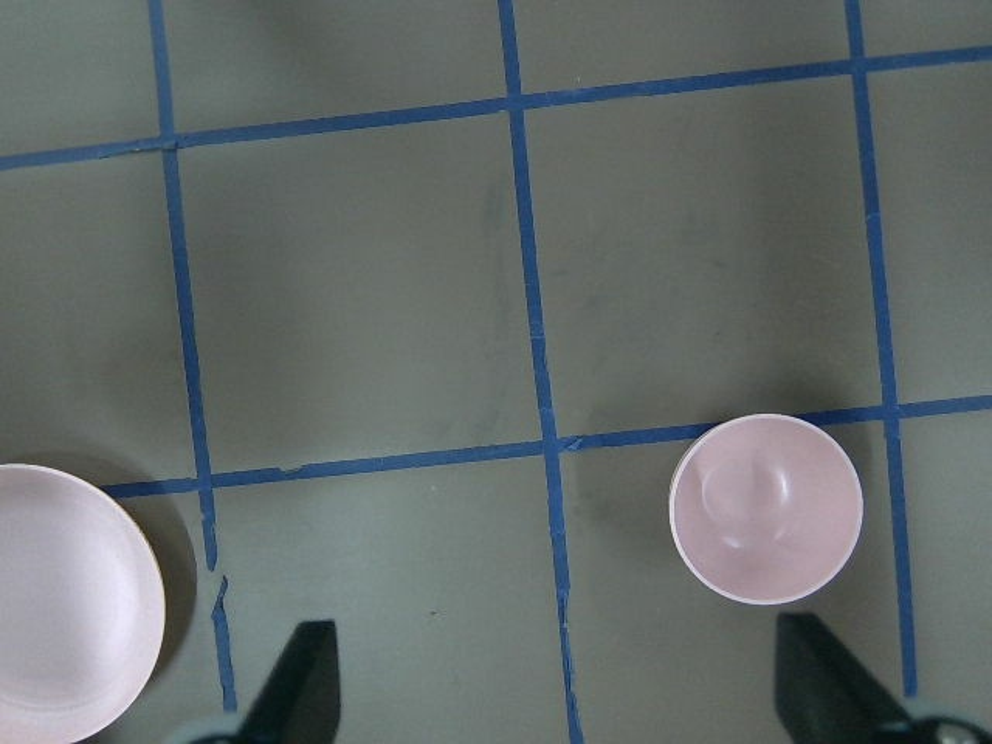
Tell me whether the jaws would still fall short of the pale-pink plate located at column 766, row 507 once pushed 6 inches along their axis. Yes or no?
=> Yes.
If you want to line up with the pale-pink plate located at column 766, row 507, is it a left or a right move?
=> Right.
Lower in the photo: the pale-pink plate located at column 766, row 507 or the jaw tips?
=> The jaw tips.
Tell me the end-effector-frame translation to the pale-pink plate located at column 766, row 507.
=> 6.6 inches to the right, then 2.7 inches down, then 13.0 inches forward.
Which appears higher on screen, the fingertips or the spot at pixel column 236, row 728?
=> The fingertips.
